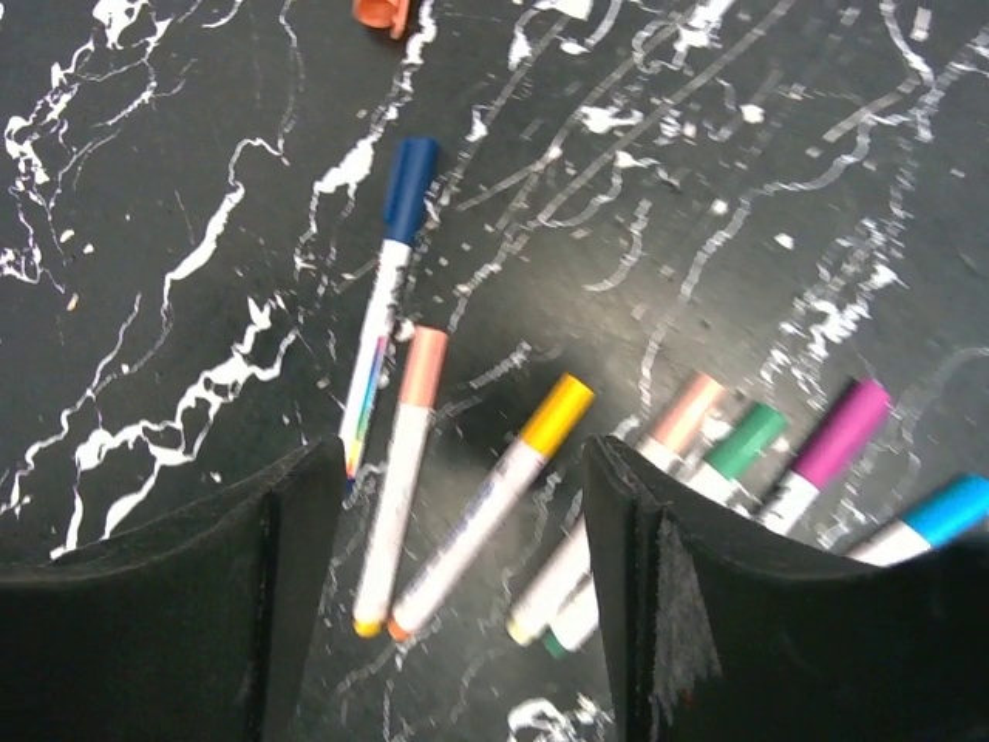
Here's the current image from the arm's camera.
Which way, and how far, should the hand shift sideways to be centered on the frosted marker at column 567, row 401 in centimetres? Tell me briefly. Something like 3.6 cm right.
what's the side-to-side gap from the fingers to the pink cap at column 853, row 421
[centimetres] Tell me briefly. Just about 13.5 cm right.
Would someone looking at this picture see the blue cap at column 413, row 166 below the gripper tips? No.
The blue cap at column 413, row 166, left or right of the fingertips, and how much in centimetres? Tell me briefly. Close to 2.1 cm left.
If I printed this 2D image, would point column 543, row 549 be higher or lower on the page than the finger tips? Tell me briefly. Point column 543, row 549 is lower in the 2D image.
